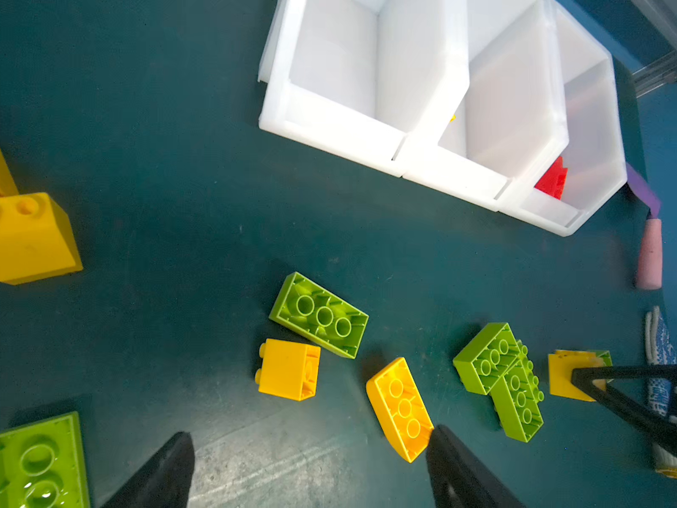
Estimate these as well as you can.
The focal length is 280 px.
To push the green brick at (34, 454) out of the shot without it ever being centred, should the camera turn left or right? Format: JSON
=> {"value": "right"}
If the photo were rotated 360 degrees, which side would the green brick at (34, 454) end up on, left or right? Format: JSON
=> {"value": "left"}
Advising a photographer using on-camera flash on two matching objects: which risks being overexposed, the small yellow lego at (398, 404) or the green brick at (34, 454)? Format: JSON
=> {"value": "the green brick"}
